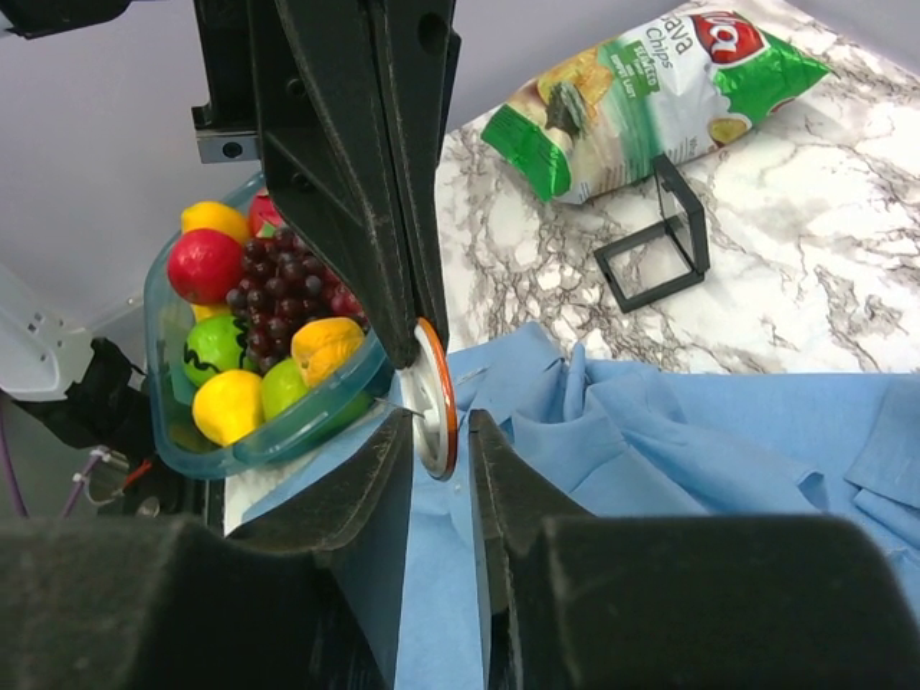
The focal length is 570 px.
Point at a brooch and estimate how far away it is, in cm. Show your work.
Location: (434, 396)
Edge pixels: (420, 318), (436, 478)
Size in pixels = sqrt((436 - 420)**2 + (478 - 318)**2) = 161 px
Physical size ~ 4.0 cm
Depth = focal length * physical size / size in pixels = 570 * 4.0 / 161 = 14.2 cm
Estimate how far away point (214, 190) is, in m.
0.712
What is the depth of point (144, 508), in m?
0.550
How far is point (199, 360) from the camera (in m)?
0.533
